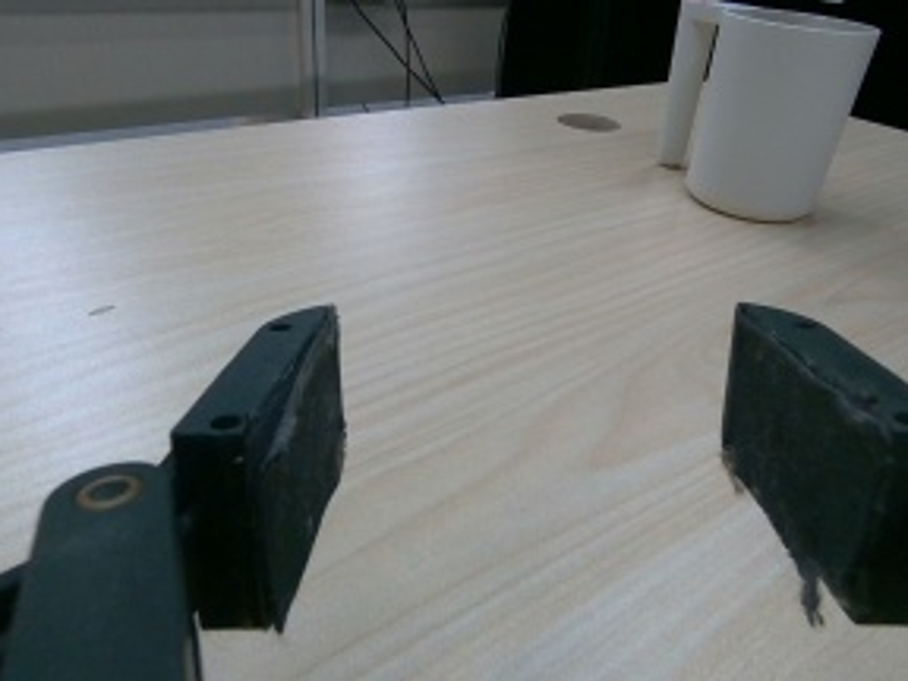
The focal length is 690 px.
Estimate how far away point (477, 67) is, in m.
1.804
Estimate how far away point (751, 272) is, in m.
0.307
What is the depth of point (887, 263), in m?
0.328
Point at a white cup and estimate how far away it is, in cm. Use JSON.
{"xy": [764, 121], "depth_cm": 33.3}
